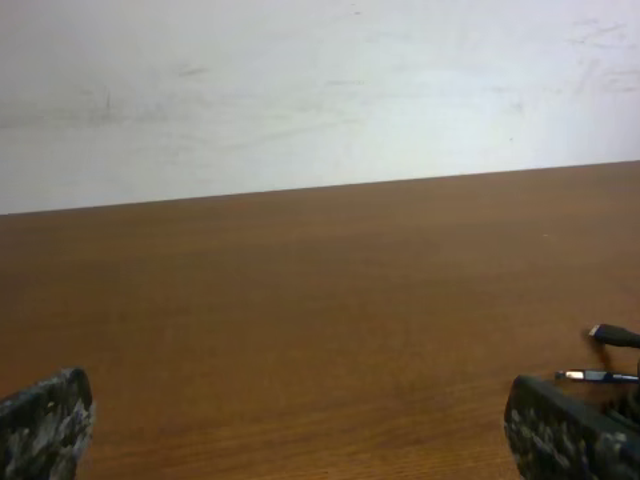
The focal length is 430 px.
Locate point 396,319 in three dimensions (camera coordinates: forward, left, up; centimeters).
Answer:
(38.0, -6.6, -6.9)

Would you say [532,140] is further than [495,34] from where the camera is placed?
Yes

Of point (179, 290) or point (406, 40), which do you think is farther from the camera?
point (406, 40)

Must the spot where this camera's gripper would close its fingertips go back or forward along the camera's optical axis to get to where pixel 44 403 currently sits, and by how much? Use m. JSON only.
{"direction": "back", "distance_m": 0.020}

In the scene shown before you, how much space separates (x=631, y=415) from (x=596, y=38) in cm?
54.6

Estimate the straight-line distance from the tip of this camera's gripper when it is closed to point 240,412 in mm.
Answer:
224

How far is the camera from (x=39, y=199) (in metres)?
0.581

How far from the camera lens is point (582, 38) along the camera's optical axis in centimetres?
59.7

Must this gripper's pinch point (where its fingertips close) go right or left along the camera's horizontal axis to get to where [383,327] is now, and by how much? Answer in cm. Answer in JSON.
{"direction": "right", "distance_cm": 5.7}

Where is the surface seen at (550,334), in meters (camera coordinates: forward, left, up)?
(0.360, -0.189, -0.078)

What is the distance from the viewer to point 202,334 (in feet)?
1.201

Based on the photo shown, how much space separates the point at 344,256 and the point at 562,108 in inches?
16.78

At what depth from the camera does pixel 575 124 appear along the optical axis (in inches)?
25.91

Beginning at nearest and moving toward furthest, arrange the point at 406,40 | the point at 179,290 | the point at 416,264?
1. the point at 179,290
2. the point at 416,264
3. the point at 406,40

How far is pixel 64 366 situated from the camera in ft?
1.100

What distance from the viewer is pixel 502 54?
1.937 feet

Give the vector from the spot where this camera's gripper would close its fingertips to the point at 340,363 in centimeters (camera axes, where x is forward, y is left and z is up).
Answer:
(24.0, -1.9, -6.1)

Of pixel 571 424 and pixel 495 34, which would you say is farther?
pixel 495 34

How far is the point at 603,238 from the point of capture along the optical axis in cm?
49.3

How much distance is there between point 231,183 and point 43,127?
9.74 inches

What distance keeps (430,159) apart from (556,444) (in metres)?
0.600

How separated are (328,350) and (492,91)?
462mm

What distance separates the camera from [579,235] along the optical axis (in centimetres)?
50.0

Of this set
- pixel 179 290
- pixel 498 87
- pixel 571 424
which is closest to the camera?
pixel 571 424

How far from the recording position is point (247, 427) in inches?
11.24

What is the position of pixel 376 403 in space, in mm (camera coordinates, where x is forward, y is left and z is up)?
(302, -39, -114)

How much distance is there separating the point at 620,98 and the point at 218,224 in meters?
0.614
